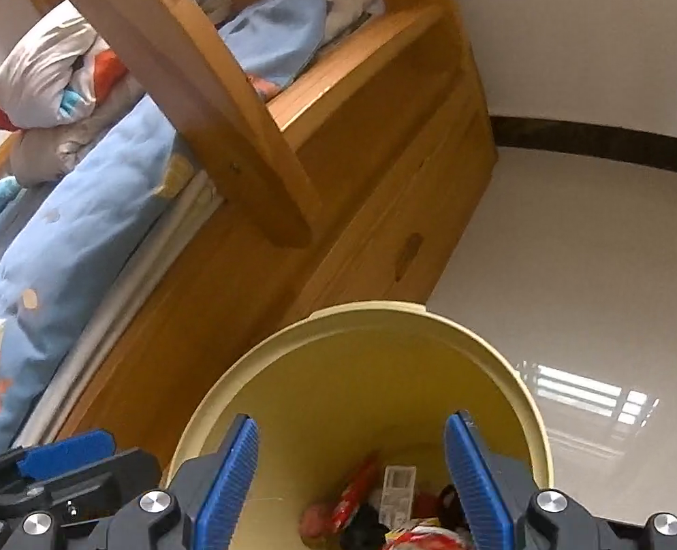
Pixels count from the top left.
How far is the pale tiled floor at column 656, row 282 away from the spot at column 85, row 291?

Just about 0.726 m.

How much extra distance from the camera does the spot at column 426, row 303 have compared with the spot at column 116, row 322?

My estimate is 0.339 m.

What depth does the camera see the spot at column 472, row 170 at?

0.716 m from the camera.

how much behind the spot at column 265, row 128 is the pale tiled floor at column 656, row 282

Looks like 0.210 m.

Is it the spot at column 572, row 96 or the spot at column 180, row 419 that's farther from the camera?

the spot at column 572, row 96

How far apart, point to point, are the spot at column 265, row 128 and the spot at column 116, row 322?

My estimate is 0.202 m.

